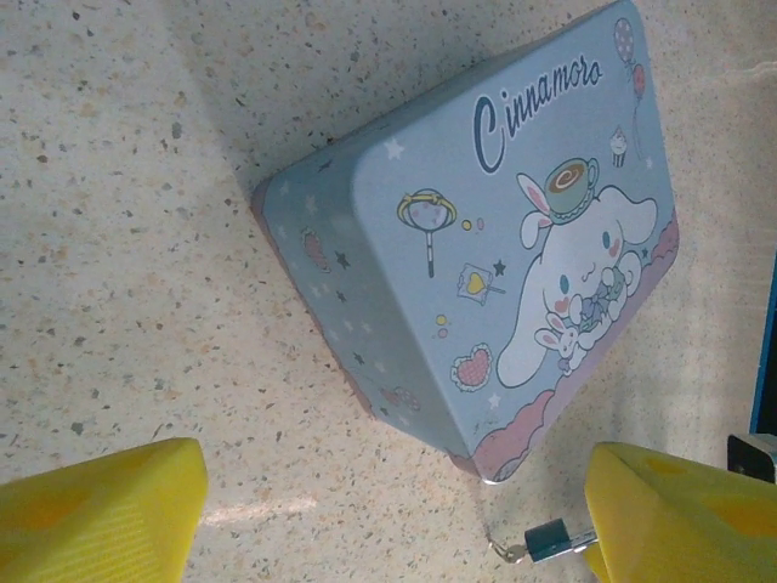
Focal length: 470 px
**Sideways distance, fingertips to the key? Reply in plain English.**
The lateral offset of the key from the gripper fingertips is 8.1 cm right.

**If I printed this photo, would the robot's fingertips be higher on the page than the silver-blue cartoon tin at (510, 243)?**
No.

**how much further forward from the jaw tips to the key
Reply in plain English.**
Along the gripper's pointing direction, the key lies ahead of the fingertips by 12.7 cm.

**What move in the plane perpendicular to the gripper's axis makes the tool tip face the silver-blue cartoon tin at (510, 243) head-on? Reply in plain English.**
In the plane perpendicular to the gripper's axis, the tool must move to align with the silver-blue cartoon tin by 3.9 cm right and 1.3 cm up.

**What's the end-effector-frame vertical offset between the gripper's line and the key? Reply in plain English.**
The end-effector-frame vertical offset from the gripper line to the key comes out to 21.4 cm down.

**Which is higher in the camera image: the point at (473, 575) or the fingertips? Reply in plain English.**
In the camera image, the fingertips appear higher than the point at (473, 575).

